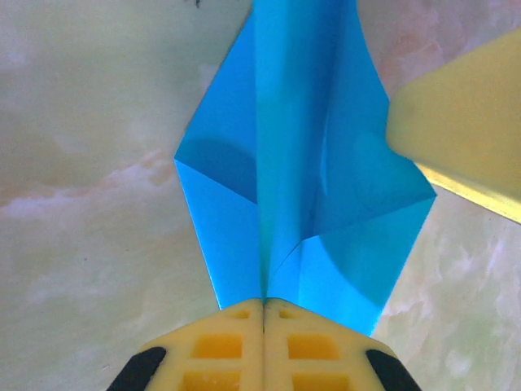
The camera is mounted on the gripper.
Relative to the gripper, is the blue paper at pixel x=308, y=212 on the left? no
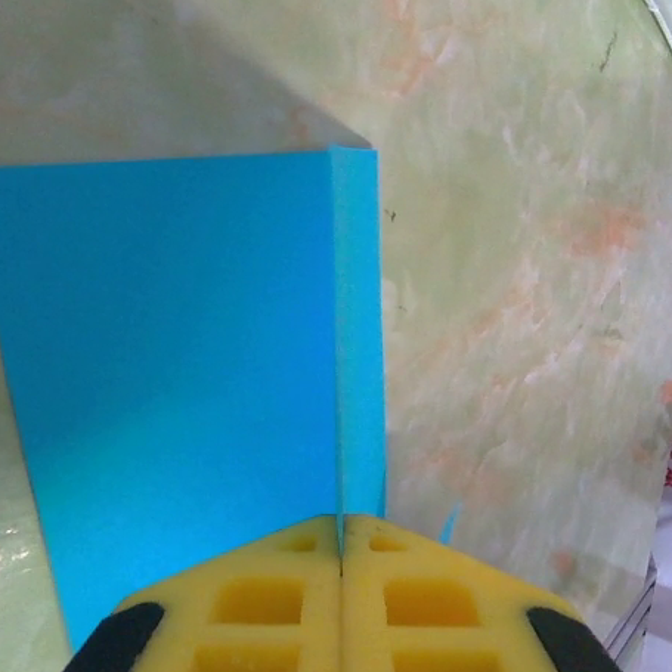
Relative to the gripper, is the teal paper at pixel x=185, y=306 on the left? yes
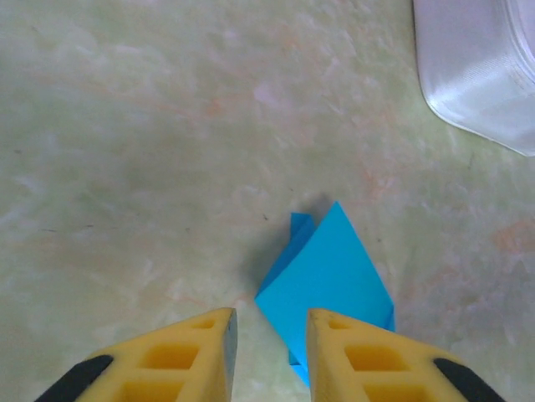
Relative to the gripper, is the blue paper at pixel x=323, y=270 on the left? no
